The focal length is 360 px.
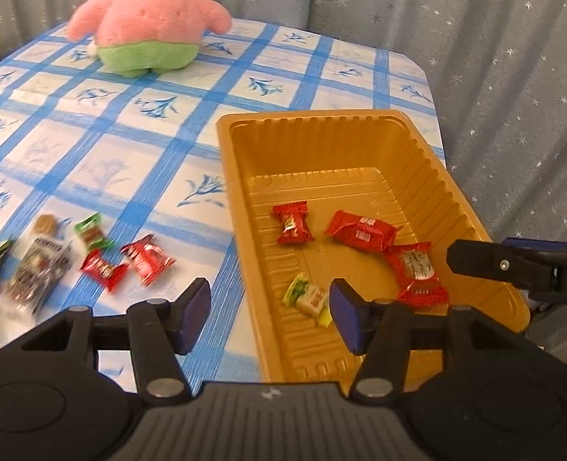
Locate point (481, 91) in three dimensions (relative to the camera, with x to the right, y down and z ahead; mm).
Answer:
(497, -332, 740)

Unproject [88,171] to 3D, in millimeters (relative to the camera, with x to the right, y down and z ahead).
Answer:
(-220, -63, 357)

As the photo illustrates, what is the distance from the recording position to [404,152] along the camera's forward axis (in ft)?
1.22

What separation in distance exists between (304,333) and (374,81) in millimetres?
456

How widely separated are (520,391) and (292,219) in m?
0.28

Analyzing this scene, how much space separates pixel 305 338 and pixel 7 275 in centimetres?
28.2

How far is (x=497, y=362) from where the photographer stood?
0.07 meters

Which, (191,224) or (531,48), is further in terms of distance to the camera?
(531,48)

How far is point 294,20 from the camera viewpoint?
0.66 m

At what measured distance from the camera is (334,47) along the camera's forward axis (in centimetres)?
63.4

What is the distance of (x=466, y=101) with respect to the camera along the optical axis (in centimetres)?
77.5

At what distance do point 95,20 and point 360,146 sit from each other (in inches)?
15.81

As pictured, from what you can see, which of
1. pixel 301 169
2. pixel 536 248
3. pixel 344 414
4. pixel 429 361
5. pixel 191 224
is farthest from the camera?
pixel 301 169

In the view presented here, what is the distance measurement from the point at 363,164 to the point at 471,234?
161 millimetres

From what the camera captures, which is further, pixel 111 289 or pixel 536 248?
pixel 111 289

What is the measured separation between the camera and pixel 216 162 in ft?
1.28

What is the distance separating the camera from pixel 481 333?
3.22 inches

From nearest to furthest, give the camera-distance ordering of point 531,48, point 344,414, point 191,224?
point 344,414
point 191,224
point 531,48

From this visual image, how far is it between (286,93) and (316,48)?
0.20 meters

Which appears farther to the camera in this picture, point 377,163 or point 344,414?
point 377,163

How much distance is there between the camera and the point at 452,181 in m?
0.32

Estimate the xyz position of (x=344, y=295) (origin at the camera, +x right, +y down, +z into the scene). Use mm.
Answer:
(21, 23, 122)

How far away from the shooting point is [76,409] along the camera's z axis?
0.168ft
